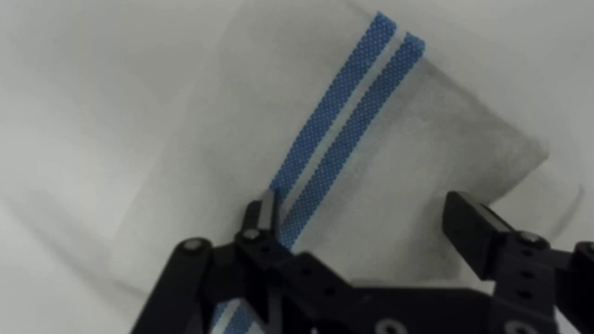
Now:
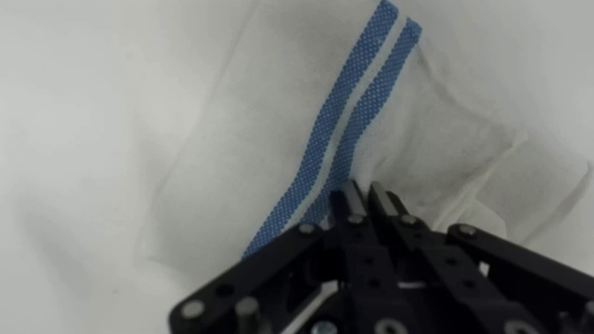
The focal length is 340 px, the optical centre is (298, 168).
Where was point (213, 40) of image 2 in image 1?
hidden
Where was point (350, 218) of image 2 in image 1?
on the gripper
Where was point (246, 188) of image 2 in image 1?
out of view
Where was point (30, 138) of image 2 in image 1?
out of view
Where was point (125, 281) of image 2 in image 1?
out of view
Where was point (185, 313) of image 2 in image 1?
on the gripper
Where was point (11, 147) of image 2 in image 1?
out of view
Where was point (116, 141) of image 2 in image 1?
out of view
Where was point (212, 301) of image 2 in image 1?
on the gripper
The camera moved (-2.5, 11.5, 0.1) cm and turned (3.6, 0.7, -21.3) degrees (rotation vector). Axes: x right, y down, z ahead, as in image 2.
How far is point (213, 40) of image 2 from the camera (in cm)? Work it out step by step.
Match in image 1: hidden, so can't triangulate
Depth by eye ≈ 17.9 cm
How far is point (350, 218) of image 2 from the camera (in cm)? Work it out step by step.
Match in image 1: it moves with the camera, so can't triangulate
Depth by eye ≈ 13.0 cm
